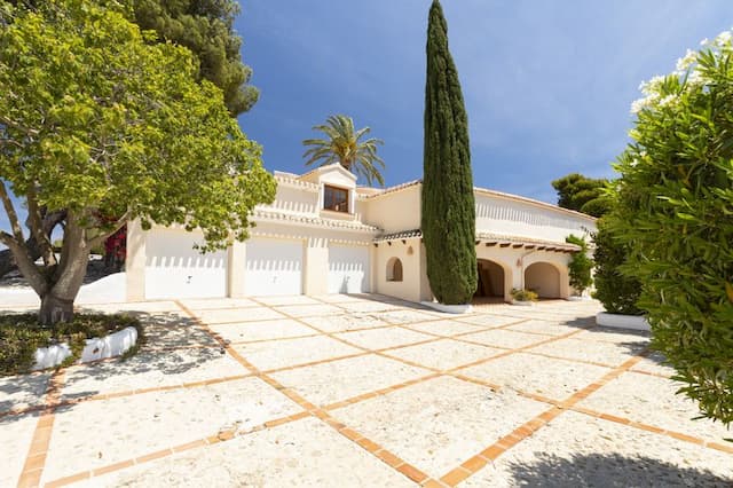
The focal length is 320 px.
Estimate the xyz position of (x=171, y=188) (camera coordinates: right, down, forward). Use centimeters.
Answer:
(-348, -99, 569)

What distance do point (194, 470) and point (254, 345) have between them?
436cm

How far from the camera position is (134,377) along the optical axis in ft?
16.6

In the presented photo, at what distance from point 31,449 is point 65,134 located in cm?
360

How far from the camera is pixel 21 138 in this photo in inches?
198

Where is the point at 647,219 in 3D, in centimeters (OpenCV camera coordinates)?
(203, -18, 231)

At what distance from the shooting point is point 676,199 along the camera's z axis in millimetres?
2094

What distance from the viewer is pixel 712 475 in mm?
2857

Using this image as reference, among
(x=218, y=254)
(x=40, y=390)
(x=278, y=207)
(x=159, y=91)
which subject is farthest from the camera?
(x=278, y=207)

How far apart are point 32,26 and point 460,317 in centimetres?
1255

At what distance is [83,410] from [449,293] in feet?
39.7

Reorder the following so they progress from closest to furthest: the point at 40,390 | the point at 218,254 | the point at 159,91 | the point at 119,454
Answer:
the point at 119,454, the point at 40,390, the point at 159,91, the point at 218,254

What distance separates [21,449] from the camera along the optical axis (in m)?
3.08

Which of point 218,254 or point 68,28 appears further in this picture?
point 218,254

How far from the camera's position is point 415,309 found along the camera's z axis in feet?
44.2

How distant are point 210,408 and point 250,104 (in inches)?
680

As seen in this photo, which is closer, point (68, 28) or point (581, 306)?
point (68, 28)

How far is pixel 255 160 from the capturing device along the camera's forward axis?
23.6 feet

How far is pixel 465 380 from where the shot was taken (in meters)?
5.25

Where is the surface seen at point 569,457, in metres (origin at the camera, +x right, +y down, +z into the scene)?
(2.01, 2.12, 3.16)

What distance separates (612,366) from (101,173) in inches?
366

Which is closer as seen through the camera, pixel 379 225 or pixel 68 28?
pixel 68 28

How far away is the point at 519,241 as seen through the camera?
16578mm
